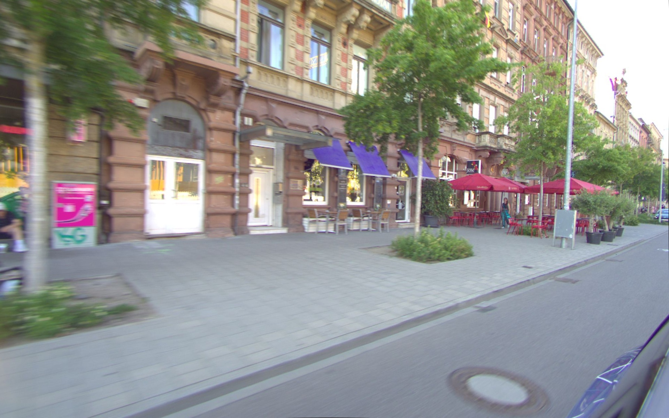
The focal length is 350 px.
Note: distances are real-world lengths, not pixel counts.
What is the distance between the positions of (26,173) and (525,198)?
29.6 meters

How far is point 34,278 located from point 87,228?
3.01 m

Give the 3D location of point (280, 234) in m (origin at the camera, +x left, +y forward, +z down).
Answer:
(1.57, 10.94, 0.91)

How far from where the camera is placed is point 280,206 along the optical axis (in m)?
12.5

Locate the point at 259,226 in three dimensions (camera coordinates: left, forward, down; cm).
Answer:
(248, 1221, 73)

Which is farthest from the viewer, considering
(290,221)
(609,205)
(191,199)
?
(609,205)

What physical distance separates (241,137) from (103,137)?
3574 millimetres

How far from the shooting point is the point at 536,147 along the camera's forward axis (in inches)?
596

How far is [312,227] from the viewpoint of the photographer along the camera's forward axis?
41.8ft

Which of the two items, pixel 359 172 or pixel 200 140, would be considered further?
pixel 359 172

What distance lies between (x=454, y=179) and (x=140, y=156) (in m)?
14.4

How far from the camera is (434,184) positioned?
17294mm

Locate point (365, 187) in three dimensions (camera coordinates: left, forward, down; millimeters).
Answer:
(-1570, 15296, -755)

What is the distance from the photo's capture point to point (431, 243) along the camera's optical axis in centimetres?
860

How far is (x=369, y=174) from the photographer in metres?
15.2

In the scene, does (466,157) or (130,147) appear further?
(466,157)

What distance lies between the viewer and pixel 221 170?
10.3 metres

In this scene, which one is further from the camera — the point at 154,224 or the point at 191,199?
the point at 191,199

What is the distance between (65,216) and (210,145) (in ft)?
12.7

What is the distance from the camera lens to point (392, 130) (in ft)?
28.8

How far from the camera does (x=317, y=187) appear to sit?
44.4 ft

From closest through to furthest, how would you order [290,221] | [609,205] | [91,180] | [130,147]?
[91,180]
[130,147]
[290,221]
[609,205]

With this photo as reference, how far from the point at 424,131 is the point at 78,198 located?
8.47 m
